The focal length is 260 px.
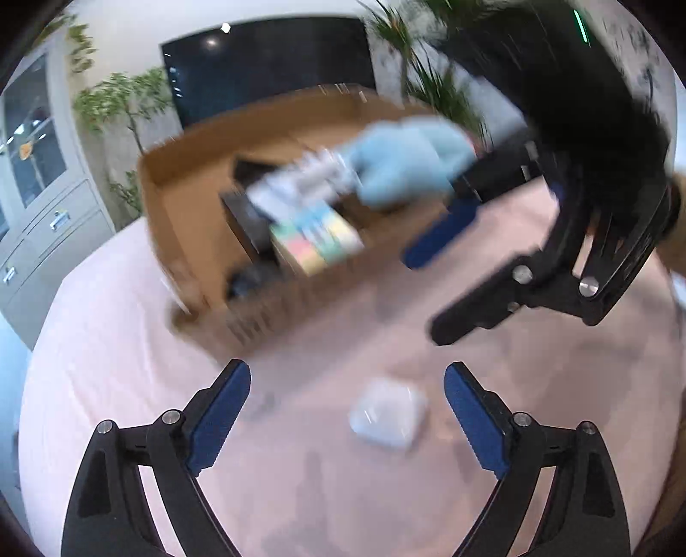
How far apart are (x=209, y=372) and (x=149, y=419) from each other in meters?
0.075

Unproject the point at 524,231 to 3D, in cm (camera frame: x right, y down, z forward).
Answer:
(23.8, -7.7, 27.9)

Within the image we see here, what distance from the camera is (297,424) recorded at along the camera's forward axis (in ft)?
0.509

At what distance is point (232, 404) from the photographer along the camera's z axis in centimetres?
9.0

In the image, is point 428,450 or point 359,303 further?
point 359,303

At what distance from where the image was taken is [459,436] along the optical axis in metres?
0.141

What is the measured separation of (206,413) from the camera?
7.2cm

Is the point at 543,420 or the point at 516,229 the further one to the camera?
the point at 516,229

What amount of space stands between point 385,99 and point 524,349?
459mm

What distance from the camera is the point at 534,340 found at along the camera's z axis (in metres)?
0.183

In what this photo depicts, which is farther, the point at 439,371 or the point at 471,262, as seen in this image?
the point at 471,262

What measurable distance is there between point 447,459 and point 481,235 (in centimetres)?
24.9

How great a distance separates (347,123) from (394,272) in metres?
0.360

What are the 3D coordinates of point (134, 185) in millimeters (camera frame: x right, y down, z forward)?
(-844, -426, 760)

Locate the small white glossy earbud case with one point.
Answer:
[388, 414]

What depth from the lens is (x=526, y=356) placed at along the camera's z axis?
17.6 cm

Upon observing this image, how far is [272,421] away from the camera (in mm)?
158

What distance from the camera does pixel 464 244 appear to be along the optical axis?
0.270 m
